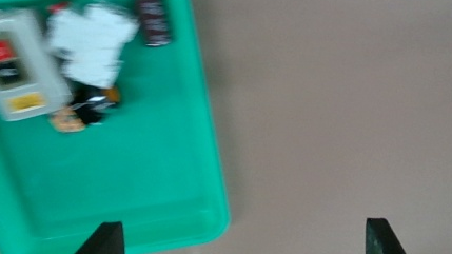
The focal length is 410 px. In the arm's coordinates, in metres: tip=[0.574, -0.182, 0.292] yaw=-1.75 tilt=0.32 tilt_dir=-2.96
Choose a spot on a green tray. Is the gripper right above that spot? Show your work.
Green tray: at (141, 169)
Spot straight below the gripper: (229, 27)
Error right in the picture: about -0.114 m
Error up in the picture: about -0.167 m
Picture right, in the arm's axes = (cos(yaw), sin(yaw)) = (cos(-1.75), sin(-1.75)) = (-0.178, -0.984)
Picture up, in the arm's axes = (-sin(yaw), cos(yaw)) = (0.984, -0.178)
Move = error right * picture right + error up * picture up = -0.114 * (-0.178, -0.984) + (-0.167) * (0.984, -0.178) = (-0.144, 0.142) m
Target = tip + move = (0.574, -0.182) + (-0.144, 0.142) = (0.430, -0.040) m
Distance to move = sqrt((-0.144)^2 + 0.142^2) = 0.202 m
Lined up (within 0.02 m)? 0.202 >= 0.02, so no
